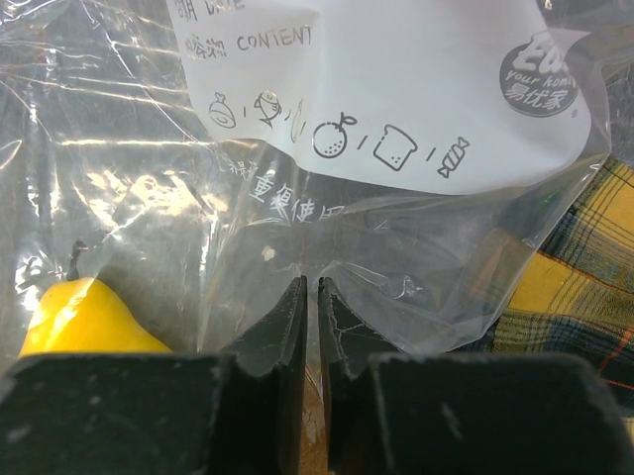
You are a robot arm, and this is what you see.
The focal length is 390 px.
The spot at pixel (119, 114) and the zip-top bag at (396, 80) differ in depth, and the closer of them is the zip-top bag at (396, 80).
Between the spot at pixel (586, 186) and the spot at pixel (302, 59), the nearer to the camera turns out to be the spot at pixel (302, 59).
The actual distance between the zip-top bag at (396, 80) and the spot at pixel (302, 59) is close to 2.4 cm.
